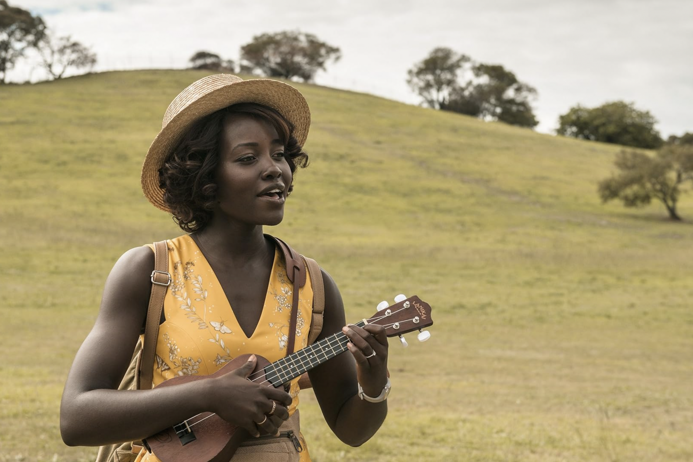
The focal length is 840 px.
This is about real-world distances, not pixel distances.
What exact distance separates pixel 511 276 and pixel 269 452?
26140 mm

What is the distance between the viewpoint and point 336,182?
4625 cm

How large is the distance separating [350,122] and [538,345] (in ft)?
164

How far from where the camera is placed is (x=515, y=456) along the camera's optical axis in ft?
28.9

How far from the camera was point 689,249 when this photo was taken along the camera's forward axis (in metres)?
37.9

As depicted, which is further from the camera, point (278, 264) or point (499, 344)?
point (499, 344)

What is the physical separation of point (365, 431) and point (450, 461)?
6038 millimetres

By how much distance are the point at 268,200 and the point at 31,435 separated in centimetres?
699

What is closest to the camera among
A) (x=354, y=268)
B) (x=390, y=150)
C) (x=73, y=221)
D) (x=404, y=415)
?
(x=404, y=415)

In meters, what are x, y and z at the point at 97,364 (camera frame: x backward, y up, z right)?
(-2.42, -0.39, -0.72)

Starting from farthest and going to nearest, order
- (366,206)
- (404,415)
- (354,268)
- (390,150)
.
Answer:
(390,150) > (366,206) > (354,268) > (404,415)

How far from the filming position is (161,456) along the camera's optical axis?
239 centimetres

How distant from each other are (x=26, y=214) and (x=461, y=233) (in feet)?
60.8

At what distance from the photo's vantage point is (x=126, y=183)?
4184 centimetres

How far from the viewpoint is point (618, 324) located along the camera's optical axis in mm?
21243

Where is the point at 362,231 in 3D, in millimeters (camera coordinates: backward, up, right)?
(-35858, -17, 663)

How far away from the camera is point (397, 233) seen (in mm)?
36098

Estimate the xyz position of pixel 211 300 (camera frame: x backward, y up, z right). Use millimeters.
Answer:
(-2554, -212, -413)

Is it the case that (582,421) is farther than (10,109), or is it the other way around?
(10,109)

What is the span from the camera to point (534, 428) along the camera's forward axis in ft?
33.4

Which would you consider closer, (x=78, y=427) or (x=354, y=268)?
(x=78, y=427)

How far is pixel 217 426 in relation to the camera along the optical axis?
2.44m

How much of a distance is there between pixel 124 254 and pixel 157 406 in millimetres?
505
